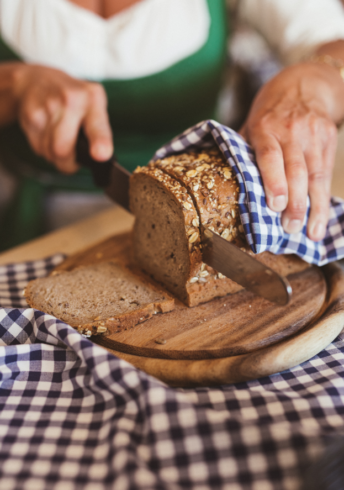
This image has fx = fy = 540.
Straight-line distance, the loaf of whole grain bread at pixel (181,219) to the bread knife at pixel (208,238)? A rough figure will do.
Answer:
3 centimetres
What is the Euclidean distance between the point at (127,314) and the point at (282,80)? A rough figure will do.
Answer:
32 centimetres
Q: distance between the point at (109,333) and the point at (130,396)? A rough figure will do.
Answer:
8 centimetres
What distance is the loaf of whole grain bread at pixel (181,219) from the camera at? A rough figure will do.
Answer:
51 centimetres
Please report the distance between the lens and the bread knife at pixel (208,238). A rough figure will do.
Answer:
50 centimetres
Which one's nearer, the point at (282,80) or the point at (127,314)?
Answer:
The point at (127,314)
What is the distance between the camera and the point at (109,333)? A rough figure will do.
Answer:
50 centimetres
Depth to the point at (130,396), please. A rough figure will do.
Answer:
43 centimetres
